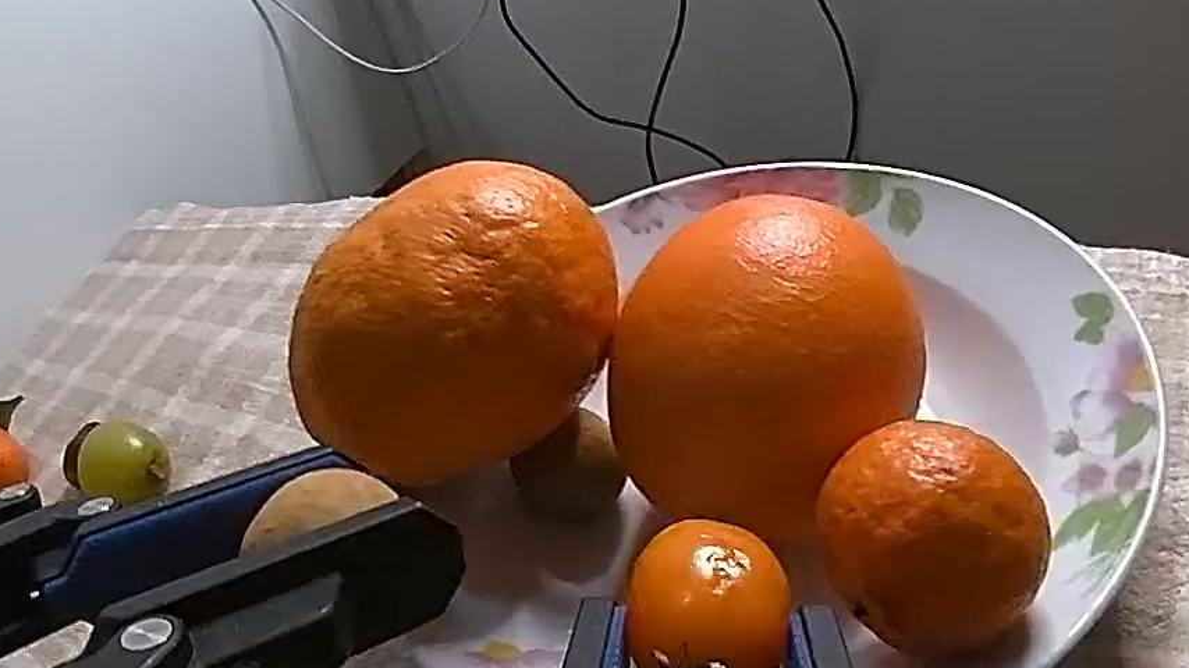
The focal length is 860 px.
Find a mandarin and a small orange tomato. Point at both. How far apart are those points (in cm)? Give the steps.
Mandarin: at (772, 327), depth ≈ 14.8 cm
Small orange tomato: at (709, 590), depth ≈ 11.3 cm
Gap in the image plane ≈ 4.0 cm
Depth gap = 14.8 − 11.3 = 3.5 cm
Straight-line distance = √(gap in the image plane² + depth gap²) = √(4.0² + 3.5²) = 5.3 cm
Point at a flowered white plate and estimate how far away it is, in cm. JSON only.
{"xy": [1042, 358], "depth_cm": 18.7}
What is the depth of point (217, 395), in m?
0.284
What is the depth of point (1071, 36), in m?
0.443
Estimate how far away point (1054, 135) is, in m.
0.495
